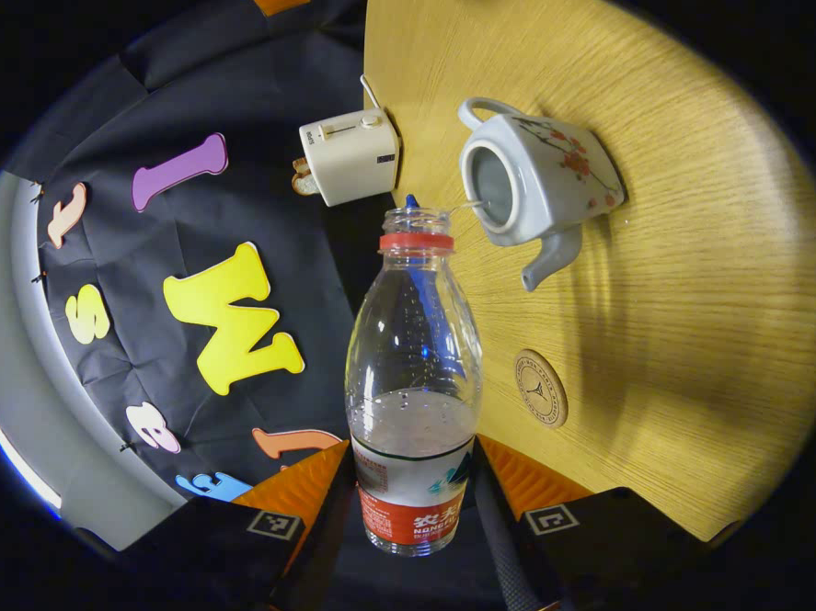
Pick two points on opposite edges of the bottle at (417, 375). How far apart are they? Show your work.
Physical size ≈ 5.2 cm
Opposite edges: (345, 375), (480, 375)
Size in pixels = 480 - 345 = 135 px
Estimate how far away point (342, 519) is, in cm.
9.0
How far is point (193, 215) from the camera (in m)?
0.531
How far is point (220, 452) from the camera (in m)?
0.677
